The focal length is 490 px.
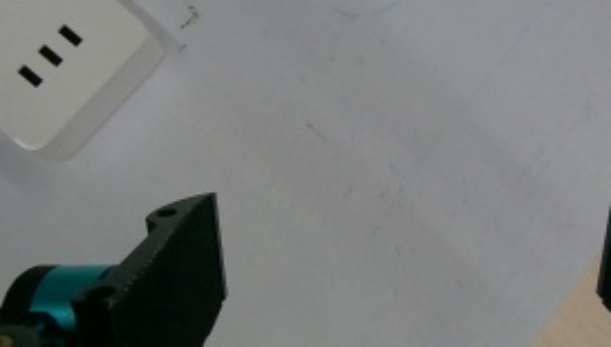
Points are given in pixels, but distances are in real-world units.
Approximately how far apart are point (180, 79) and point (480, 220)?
19.2cm

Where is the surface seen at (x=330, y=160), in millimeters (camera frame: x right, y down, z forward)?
(15, -8, 282)

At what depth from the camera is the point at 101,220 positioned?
279mm

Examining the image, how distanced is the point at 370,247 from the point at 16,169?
0.198 m

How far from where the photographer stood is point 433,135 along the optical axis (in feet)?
0.931

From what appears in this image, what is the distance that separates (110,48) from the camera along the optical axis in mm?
259

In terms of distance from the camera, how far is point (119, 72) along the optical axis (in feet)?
0.859

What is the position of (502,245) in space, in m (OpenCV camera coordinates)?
(0.117, 0.043, 0.277)

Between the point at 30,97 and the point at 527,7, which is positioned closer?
the point at 30,97

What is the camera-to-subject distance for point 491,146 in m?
0.283

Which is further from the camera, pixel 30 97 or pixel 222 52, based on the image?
pixel 222 52

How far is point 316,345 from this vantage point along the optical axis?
0.272 m

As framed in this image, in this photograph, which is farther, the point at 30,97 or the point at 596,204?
the point at 596,204

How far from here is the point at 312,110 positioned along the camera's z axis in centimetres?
28.5

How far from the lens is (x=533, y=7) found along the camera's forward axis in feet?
0.961

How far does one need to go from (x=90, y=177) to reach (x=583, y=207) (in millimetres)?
287

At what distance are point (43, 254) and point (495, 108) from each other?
0.882 feet

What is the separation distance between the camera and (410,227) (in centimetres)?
27.8

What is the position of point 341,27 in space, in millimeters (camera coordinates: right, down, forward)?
(22, -86, 291)

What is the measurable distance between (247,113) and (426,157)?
107mm

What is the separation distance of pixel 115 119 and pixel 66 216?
5.9 centimetres
